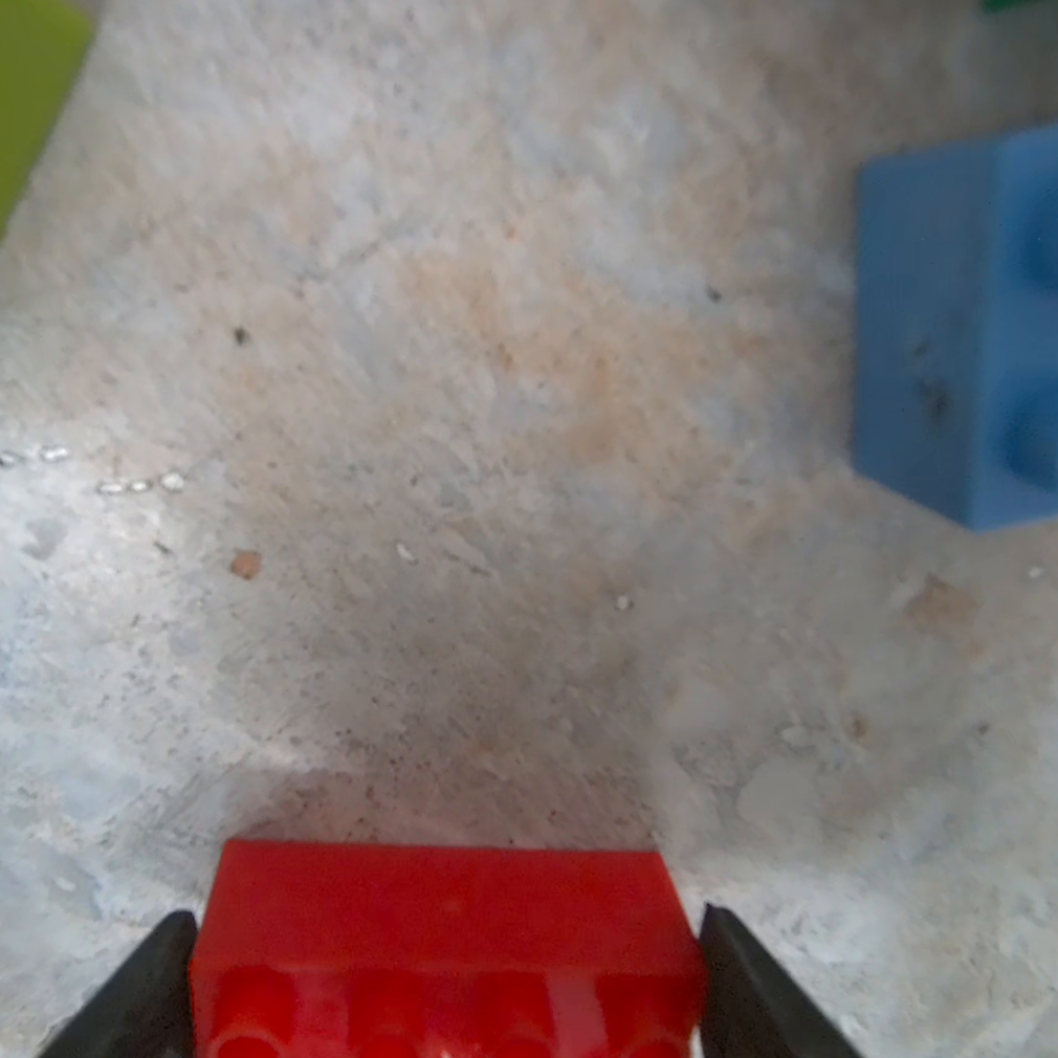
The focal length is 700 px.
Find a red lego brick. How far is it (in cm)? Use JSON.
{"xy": [416, 987], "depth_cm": 8.1}
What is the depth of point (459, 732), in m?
0.10
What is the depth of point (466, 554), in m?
0.09
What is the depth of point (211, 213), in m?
0.07
